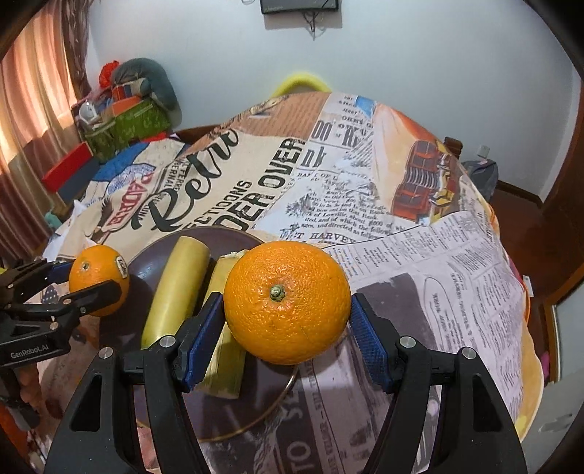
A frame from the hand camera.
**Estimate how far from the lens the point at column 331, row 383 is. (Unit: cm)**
13.2 cm

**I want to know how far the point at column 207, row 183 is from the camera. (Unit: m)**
0.338 m

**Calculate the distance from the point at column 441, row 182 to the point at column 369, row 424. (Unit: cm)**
33.2 cm

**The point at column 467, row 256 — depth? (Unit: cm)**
18.9 cm

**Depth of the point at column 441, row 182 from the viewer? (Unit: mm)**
279 mm

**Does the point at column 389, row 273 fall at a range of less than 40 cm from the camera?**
Yes

